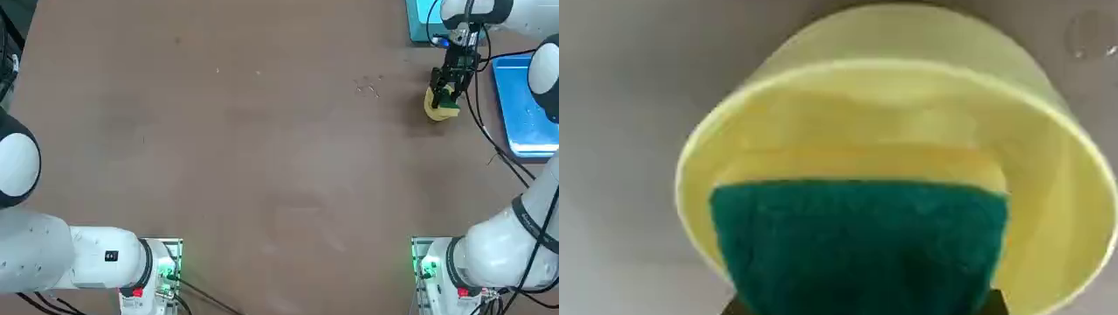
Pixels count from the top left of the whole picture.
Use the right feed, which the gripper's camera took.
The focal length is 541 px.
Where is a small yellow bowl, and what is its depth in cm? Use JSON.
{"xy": [1040, 163], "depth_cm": 16.5}
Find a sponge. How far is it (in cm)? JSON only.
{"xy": [860, 263], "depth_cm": 11.2}
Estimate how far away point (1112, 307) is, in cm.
25.1
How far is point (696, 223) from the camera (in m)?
0.15
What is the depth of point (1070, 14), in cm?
14.9
